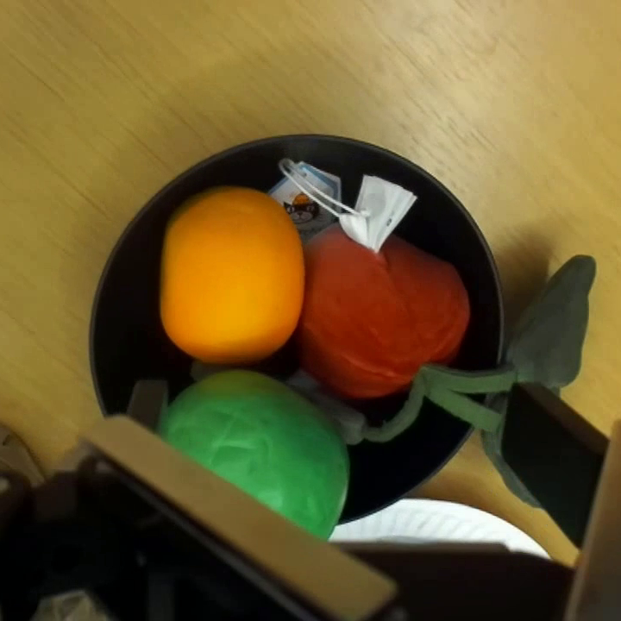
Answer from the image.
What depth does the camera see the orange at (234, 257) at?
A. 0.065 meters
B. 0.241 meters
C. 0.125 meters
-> B
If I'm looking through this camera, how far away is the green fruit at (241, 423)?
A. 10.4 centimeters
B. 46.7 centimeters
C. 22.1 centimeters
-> C
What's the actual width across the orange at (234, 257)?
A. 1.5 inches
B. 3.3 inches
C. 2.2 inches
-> C
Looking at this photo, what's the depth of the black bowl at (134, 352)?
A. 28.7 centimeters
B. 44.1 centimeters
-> A
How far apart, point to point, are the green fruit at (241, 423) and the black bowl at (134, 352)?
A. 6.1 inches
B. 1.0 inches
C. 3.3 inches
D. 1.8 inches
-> C
